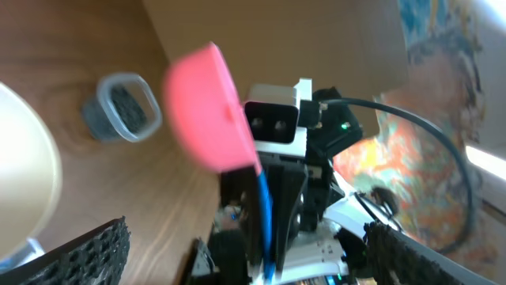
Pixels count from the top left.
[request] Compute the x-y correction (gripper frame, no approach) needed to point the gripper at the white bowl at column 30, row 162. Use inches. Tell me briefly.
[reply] The gripper should go 8.5 inches left and 2.1 inches down.
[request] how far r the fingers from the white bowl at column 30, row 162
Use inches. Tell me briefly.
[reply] roughly 10.3 inches
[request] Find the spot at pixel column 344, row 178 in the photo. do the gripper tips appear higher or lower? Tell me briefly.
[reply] The gripper tips are lower in the photo.
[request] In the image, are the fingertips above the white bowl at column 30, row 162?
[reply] No.
